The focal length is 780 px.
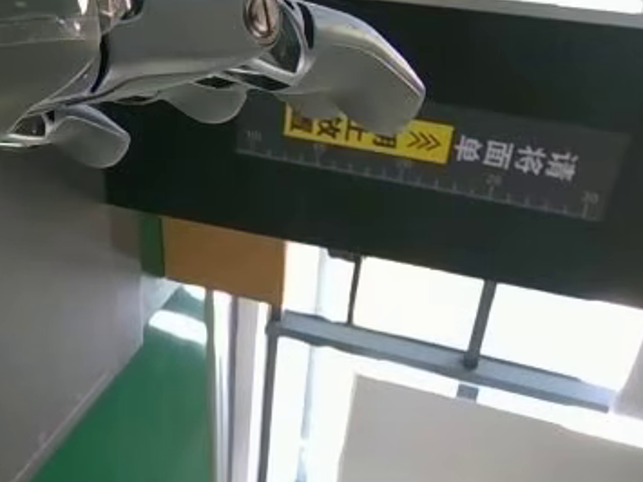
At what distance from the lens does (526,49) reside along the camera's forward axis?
412mm

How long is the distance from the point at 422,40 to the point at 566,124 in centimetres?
8.4

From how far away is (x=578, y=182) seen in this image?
43.2 centimetres

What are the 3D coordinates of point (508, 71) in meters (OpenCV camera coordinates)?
(0.092, -0.085, 0.417)

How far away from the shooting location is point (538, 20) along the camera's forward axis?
0.406m

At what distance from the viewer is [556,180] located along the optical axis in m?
0.434

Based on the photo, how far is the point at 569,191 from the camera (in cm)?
43.5

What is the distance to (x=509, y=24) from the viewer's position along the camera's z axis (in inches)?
16.10

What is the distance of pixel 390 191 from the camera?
45.7 cm

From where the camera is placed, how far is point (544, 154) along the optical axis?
1.412ft

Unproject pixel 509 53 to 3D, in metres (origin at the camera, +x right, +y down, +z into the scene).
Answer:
(0.092, -0.093, 0.414)

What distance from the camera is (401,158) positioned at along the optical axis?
44.7 cm

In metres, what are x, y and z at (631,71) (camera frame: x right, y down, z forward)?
(0.147, -0.081, 0.407)
